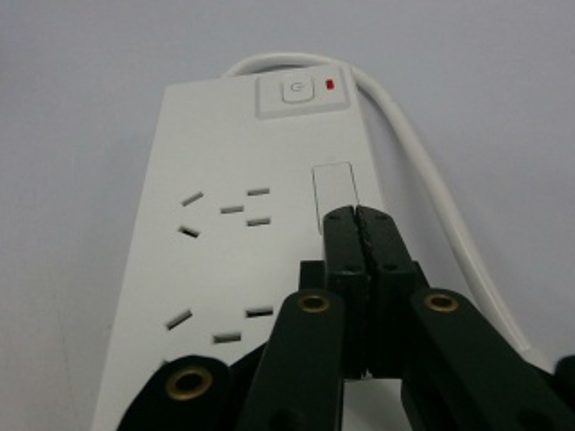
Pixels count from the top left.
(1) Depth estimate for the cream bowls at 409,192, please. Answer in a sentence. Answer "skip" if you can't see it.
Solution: skip
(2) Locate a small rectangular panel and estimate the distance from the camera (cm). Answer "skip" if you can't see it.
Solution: 333,185, 13.1 cm
